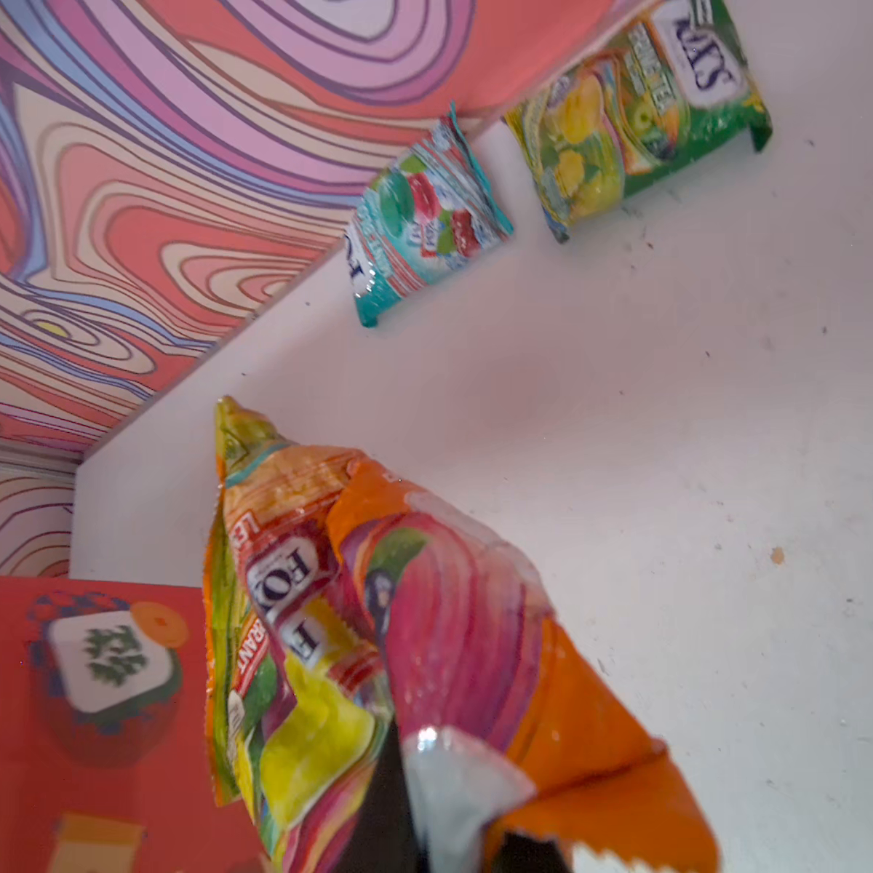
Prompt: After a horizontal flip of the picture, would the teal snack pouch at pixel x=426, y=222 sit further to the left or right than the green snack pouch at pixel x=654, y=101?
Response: Right

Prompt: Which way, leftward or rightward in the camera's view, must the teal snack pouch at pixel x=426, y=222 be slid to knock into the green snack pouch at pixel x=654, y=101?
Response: Rightward

